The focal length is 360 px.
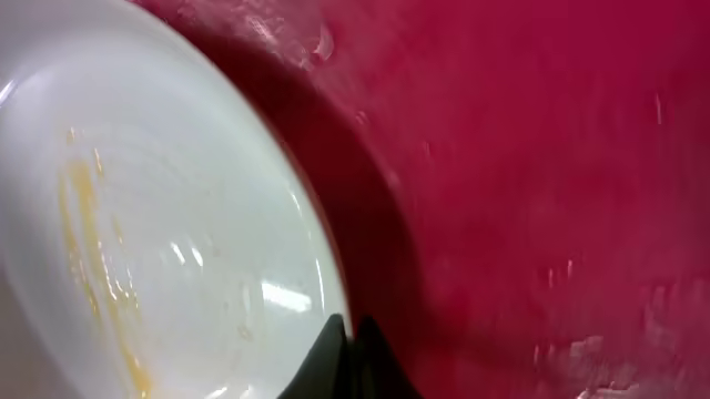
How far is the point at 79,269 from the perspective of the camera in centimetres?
13.9

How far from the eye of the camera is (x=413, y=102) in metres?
0.08

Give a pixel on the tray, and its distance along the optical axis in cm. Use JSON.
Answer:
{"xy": [556, 166], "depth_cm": 7.7}

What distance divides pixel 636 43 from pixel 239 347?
0.424 ft

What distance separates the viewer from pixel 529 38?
73 mm

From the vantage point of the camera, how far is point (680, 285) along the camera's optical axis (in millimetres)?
74

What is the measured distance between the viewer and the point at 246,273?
0.11 meters

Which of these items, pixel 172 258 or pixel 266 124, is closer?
pixel 266 124

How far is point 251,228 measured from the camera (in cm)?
10.5

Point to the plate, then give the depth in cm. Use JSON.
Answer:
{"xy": [144, 222], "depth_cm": 12.2}

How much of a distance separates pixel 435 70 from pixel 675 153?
50 millimetres

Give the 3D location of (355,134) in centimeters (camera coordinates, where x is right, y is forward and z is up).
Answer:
(0.1, 9.0, 1.6)

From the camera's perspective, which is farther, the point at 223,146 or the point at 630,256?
the point at 223,146

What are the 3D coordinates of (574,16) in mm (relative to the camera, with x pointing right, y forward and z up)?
(43, 70, 36)

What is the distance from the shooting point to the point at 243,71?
0.312 ft

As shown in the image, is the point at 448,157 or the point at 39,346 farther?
the point at 39,346

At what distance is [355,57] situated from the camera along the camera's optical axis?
86 mm

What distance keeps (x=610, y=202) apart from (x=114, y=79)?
0.450 ft

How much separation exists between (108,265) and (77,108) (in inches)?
2.25
